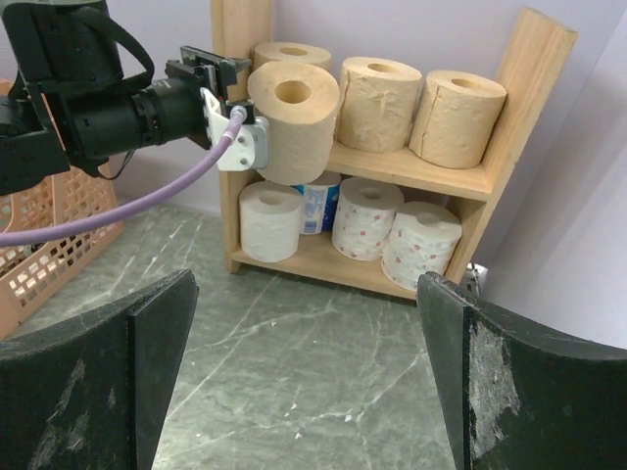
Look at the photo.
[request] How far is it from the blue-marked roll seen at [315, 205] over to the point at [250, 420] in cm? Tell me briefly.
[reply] The distance is about 36.4 cm.
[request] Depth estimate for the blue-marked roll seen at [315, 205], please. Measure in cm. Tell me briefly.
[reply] 69.9 cm from the camera.
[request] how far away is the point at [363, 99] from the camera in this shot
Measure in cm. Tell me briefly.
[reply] It's 52.7 cm away.
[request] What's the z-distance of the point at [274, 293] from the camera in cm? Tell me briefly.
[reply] I'd say 70.7 cm.
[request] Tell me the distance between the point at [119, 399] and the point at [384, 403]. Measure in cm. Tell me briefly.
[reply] Around 53.9 cm, point to point.
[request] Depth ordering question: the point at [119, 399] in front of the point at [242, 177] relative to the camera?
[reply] Yes.
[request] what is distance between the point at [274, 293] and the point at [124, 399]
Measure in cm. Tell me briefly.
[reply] It's about 62.0 cm.
